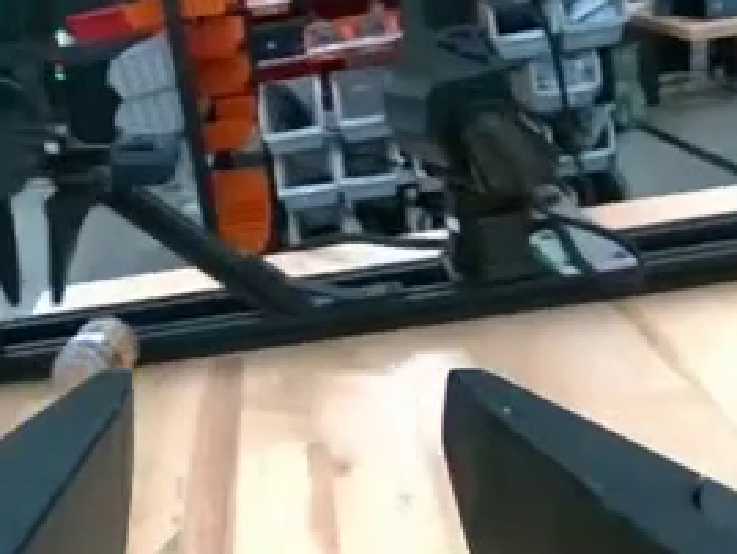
### I'm trying to figure out if the point at (12,536) or the point at (223,544) is closer to the camera. Which?
point at (12,536)

### Tell me the distance from the camera to the point at (598,42). I need it in m. Just the number.
2.1

### How far from the point at (598,42) is the point at (598,80)? I need it in m. Just the number.
0.1

